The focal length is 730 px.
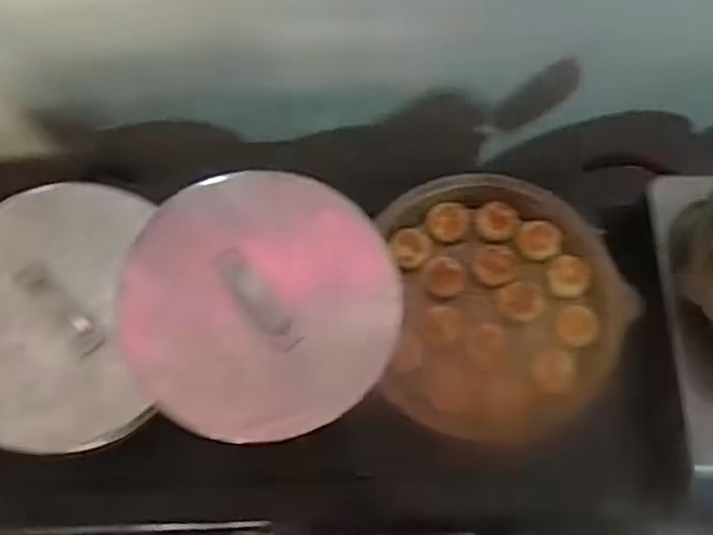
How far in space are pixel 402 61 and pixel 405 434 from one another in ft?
1.725

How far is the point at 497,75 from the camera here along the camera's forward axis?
110.5 centimetres

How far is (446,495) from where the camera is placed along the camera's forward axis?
931 mm

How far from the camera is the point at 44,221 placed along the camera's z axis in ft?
2.277

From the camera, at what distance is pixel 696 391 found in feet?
2.446

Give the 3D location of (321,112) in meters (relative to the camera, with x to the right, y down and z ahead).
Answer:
(-0.049, -0.217, 1.022)

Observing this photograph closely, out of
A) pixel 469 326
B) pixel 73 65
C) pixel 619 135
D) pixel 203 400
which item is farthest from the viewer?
pixel 619 135

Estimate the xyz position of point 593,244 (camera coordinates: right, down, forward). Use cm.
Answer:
(23.5, -2.3, 72.5)

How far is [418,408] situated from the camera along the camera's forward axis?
69.7cm

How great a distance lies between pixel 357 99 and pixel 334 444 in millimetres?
477

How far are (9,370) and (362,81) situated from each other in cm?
61.2

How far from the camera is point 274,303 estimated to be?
0.660 metres

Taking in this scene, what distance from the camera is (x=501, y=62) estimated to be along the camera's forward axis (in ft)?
3.614

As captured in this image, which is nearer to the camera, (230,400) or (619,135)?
(230,400)

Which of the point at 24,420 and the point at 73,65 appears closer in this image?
the point at 24,420

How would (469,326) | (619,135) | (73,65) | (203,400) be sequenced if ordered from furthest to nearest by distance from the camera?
(619,135)
(73,65)
(469,326)
(203,400)

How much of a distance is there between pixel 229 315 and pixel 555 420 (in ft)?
1.070

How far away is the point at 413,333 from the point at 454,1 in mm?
560

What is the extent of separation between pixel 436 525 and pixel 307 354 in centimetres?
39.7

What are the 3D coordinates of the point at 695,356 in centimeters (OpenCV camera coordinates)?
(35.2, 9.3, 75.9)

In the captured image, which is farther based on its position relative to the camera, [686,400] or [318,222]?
[686,400]

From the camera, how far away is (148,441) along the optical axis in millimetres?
767

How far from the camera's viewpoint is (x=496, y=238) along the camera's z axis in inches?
29.37
